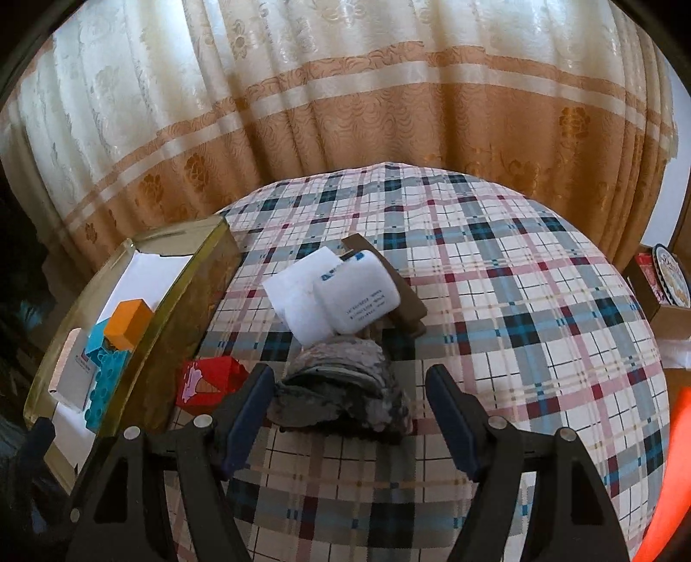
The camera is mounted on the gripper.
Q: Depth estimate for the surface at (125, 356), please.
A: 13.2 centimeters
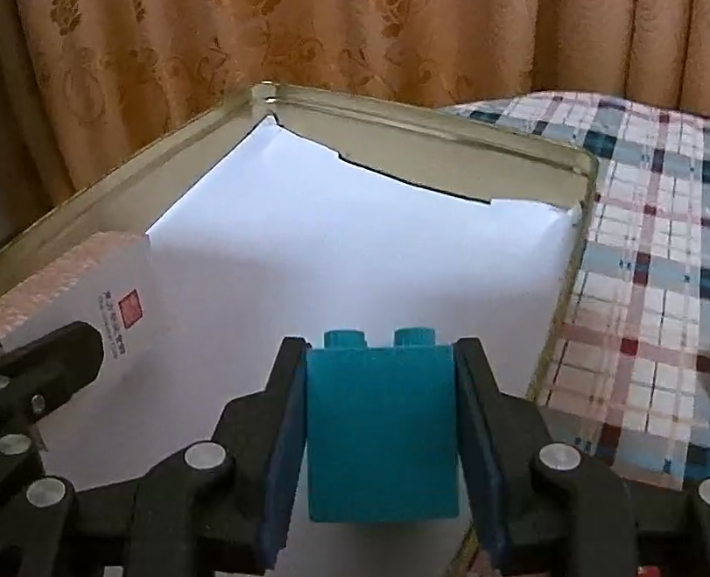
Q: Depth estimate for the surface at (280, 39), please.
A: 57.2 centimeters
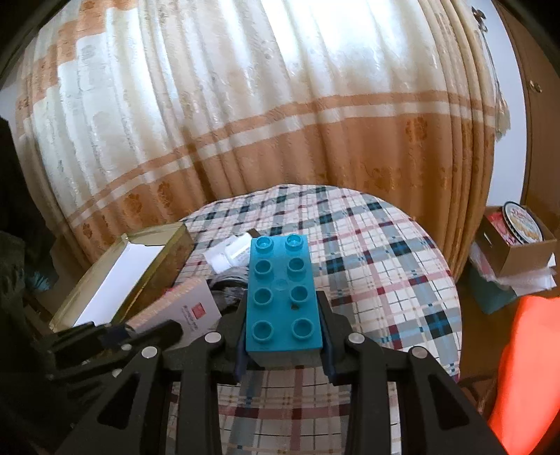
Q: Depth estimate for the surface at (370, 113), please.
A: 46.1 centimeters
